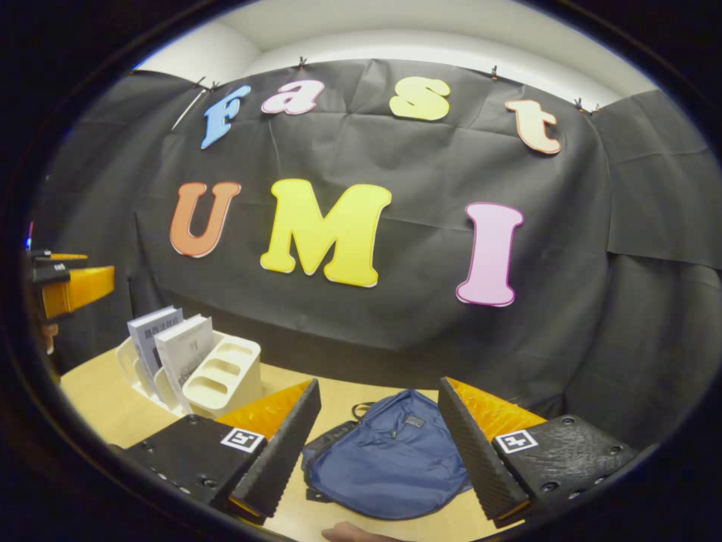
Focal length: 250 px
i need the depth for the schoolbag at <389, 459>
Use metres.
~0.33 metres
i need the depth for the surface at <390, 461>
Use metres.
~0.32 metres
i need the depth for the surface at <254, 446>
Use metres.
~0.06 metres
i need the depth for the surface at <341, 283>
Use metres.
~0.66 metres
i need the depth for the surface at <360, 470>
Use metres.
~0.30 metres
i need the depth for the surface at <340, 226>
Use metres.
~0.67 metres
